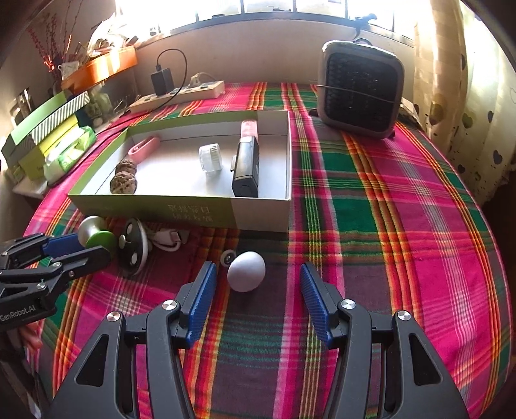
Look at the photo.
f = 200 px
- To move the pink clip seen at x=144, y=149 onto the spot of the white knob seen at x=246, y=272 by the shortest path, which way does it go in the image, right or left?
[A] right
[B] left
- A
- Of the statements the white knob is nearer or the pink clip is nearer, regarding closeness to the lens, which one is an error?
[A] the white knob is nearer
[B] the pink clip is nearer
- B
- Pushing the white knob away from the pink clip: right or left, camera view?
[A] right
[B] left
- A
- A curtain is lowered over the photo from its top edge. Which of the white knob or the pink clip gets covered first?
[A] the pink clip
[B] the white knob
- A
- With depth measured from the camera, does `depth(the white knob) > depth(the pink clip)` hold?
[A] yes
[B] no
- B
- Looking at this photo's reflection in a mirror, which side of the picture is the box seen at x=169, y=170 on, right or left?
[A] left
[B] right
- B
